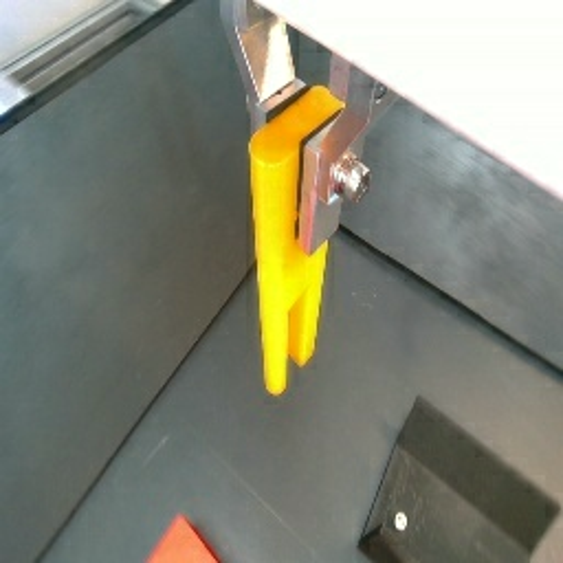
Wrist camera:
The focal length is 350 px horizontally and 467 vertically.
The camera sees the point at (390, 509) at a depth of 11.6 inches.
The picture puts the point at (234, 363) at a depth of 14.2 inches.
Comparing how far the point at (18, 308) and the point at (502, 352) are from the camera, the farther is the point at (502, 352).
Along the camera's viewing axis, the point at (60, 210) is 11.3 inches out.
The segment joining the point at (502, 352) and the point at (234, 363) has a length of 11.4 inches.
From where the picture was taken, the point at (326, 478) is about 12.3 inches away.
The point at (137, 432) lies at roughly 13.0 inches from the camera.
